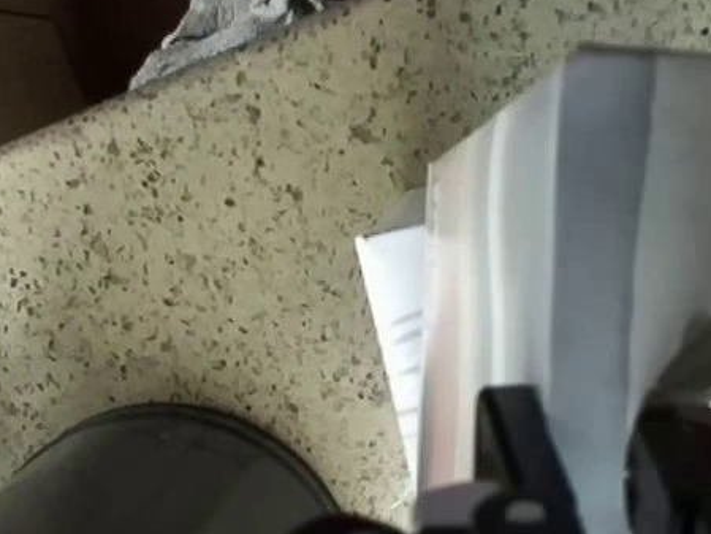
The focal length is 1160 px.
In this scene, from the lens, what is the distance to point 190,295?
450 mm

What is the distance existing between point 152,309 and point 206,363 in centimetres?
3.0

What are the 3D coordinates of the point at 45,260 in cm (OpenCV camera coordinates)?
(-12.1, -0.2, 45.6)

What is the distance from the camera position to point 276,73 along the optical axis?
0.433 m

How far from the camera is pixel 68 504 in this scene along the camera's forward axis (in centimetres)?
37.2

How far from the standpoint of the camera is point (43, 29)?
1181 mm

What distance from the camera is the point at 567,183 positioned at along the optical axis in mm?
173

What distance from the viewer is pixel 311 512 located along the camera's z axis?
429mm

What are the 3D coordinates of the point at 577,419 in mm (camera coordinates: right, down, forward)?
(33, 23, 169)

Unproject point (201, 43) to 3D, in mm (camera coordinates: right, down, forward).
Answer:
(-69, -100, 534)

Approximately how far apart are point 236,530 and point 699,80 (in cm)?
26.4

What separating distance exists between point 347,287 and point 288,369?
40 millimetres

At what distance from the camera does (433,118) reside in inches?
16.81

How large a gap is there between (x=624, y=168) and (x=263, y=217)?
0.918 feet

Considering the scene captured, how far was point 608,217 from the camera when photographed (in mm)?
172

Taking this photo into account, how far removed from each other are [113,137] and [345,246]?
9.7 cm

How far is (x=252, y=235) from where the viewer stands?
0.443 metres
